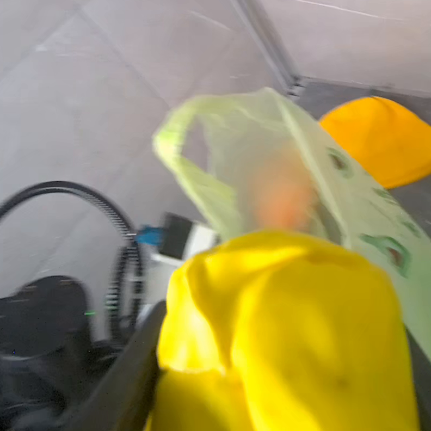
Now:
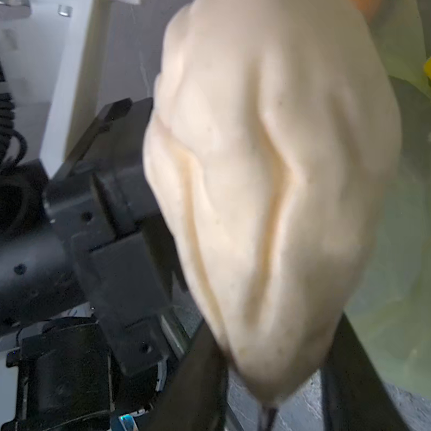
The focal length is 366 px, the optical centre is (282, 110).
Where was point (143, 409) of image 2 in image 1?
on the gripper
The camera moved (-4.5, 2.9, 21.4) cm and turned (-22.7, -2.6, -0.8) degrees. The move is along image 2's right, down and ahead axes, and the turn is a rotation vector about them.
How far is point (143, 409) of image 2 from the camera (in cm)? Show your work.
Same point in image 1: it moves with the camera, so can't triangulate
Depth ≈ 6.2 cm
